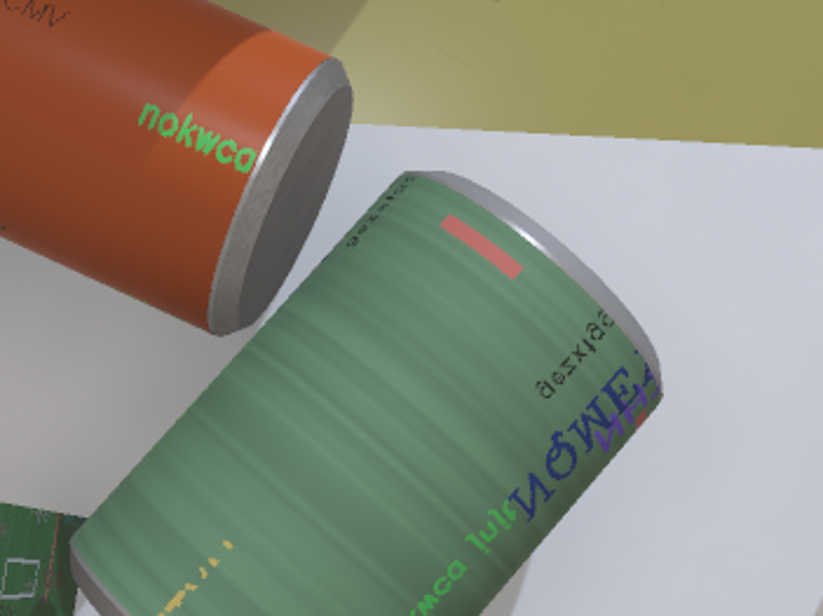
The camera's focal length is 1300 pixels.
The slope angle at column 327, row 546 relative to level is 9 deg.
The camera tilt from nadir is 12 deg.
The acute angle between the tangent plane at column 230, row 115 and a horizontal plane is 7 deg.
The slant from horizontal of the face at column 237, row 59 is 30 deg.
